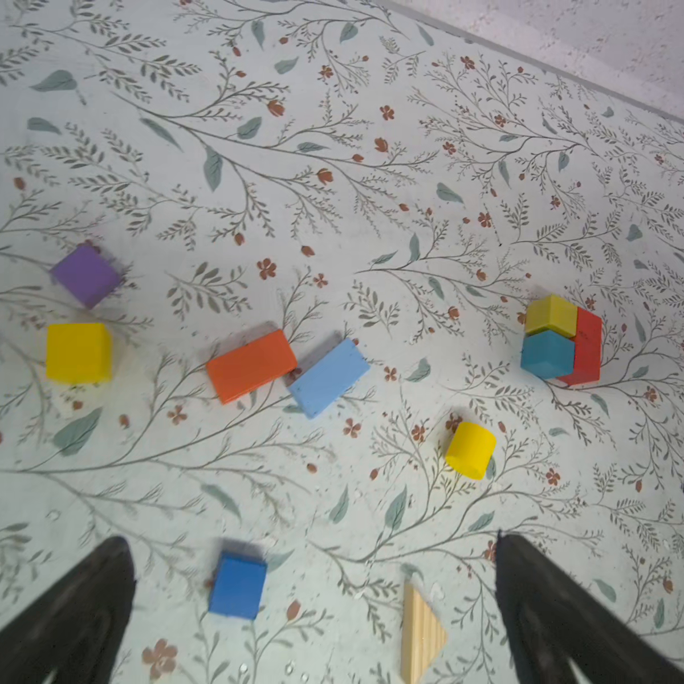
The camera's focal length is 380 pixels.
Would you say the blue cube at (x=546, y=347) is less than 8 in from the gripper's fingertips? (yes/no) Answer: no
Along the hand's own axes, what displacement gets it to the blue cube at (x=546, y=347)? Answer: 8.1 in right, then 2.8 in down, then 9.3 in forward
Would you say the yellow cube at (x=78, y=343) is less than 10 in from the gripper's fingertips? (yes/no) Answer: yes
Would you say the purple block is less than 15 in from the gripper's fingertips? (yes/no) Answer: yes
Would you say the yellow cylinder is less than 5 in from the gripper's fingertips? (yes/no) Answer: no
